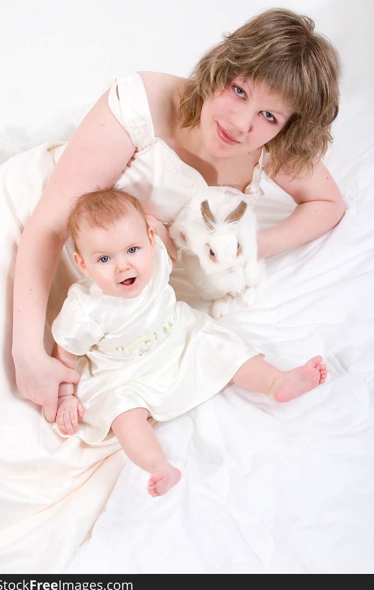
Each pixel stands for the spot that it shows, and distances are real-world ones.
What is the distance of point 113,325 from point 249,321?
0.44 metres

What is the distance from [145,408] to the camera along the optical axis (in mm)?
1315

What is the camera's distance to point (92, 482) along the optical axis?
4.18 feet

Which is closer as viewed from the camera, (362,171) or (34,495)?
(34,495)

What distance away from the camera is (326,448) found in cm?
123

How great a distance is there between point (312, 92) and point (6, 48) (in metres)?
1.72

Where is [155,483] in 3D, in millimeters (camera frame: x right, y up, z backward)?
(-61, -370, -1144)

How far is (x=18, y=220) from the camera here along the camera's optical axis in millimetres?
1429

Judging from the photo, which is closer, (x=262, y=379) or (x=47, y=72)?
(x=262, y=379)

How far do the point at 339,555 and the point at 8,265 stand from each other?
0.93 meters

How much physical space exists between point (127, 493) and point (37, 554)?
21 centimetres

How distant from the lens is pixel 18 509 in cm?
120

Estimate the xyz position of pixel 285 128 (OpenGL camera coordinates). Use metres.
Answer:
(0.25, 0.43, -1.50)

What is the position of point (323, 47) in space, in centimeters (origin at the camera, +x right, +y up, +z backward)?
(31, 56, -132)

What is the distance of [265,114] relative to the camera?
135cm

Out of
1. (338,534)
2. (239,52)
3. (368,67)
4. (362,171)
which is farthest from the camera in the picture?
(368,67)

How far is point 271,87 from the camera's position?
129cm

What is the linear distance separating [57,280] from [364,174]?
1011 millimetres

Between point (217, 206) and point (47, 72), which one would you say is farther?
point (47, 72)

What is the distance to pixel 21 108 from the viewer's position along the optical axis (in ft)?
7.65

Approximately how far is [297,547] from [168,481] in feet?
0.90

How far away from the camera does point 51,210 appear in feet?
4.45

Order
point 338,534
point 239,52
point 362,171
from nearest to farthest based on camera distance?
1. point 338,534
2. point 239,52
3. point 362,171
